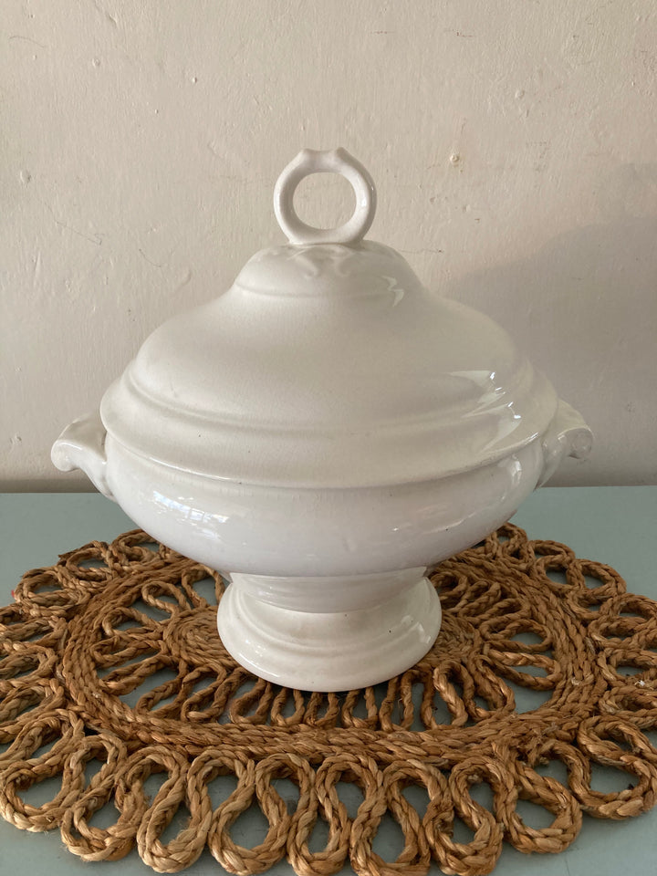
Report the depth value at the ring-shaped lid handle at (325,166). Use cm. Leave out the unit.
59.8
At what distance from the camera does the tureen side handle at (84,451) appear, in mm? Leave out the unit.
623
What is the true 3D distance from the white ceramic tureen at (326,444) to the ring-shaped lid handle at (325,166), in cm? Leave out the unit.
17.7
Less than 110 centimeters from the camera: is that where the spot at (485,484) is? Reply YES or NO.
YES
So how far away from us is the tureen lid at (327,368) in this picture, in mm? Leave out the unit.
546
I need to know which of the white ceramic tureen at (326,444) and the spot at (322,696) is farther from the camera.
spot at (322,696)
